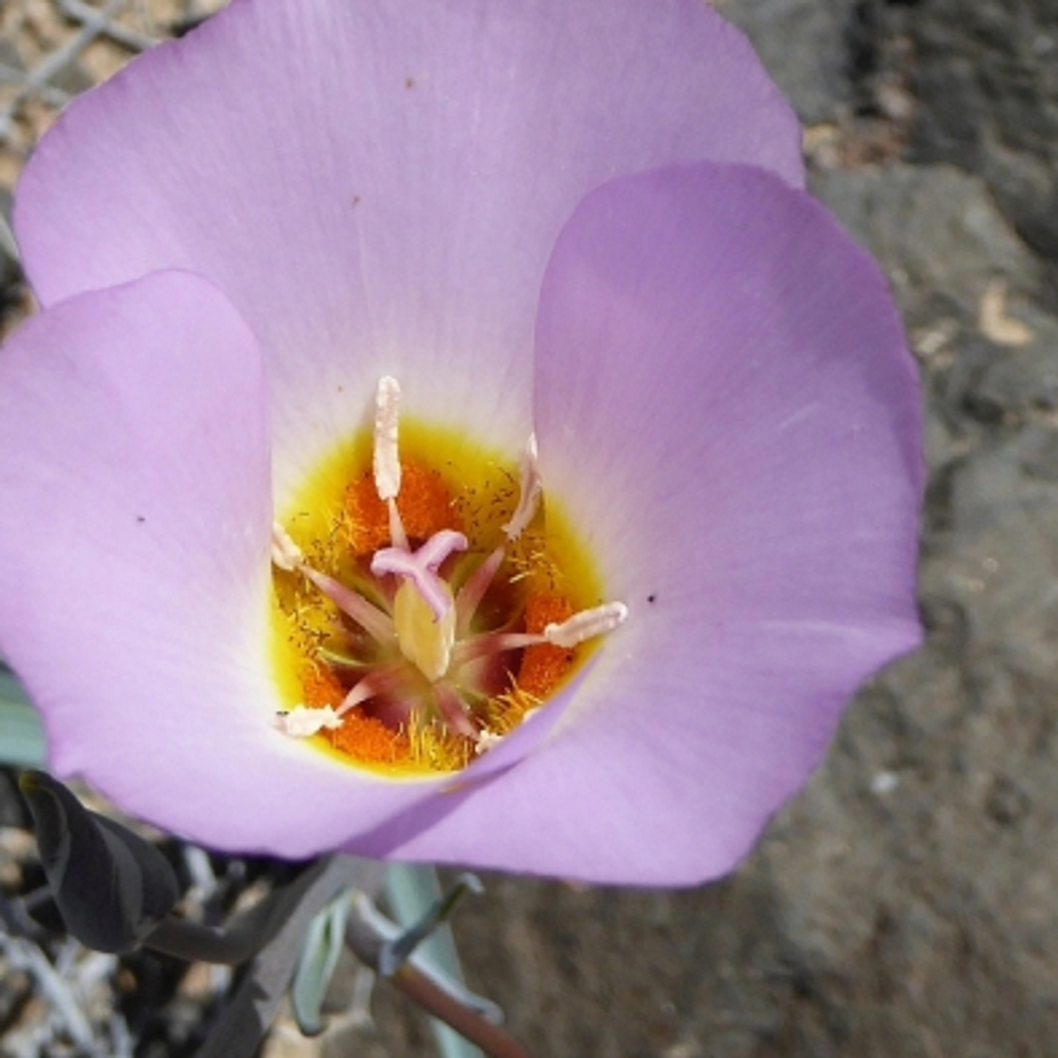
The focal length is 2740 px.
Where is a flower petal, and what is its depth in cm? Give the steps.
Pixel: (393, 159)
Edges: (30, 267), (753, 60)
Size in pixels = sqrt((753 - 30)^2 + (267 - 60)^2) = 752 px
Actual size ≈ 3.6 cm
Depth = focal length * actual size / size in pixels = 2740 * 3.6 / 752 = 13.1 cm
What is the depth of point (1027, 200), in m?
0.18
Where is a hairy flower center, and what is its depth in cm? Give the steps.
Pixel: (425, 600)
Edges: (404, 772), (444, 430)
Size in pixels = sqrt((444 - 404)^2 + (772 - 430)^2) = 344 px
Actual size ≈ 1.9 cm
Depth = focal length * actual size / size in pixels = 2740 * 1.9 / 344 = 15.1 cm
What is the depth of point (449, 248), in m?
0.14
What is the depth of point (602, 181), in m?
0.13
